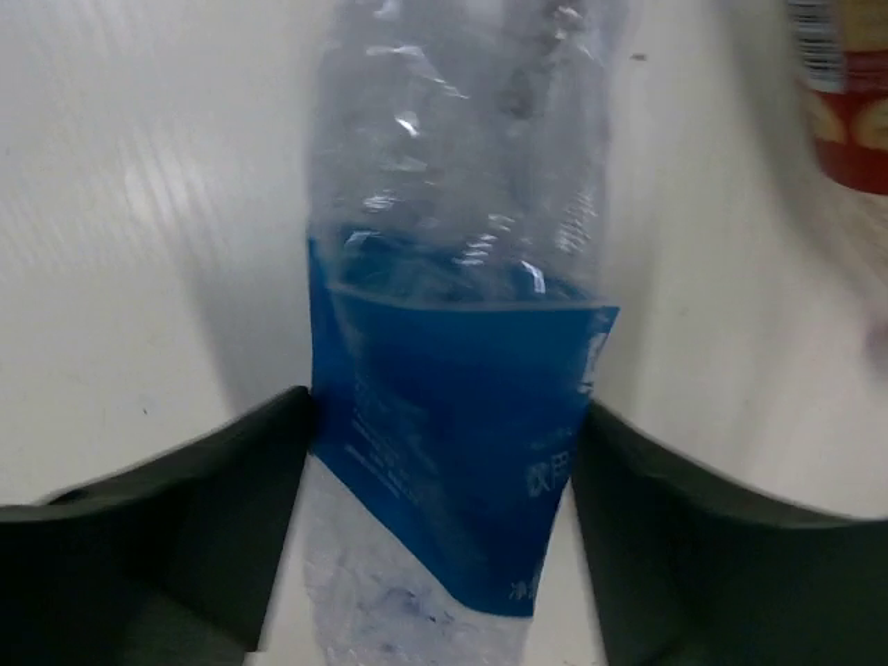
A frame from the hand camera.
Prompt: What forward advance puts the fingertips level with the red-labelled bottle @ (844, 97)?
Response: 1.4 cm

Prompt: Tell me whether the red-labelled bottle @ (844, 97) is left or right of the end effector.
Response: Right

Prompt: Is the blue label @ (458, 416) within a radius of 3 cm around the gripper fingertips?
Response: No

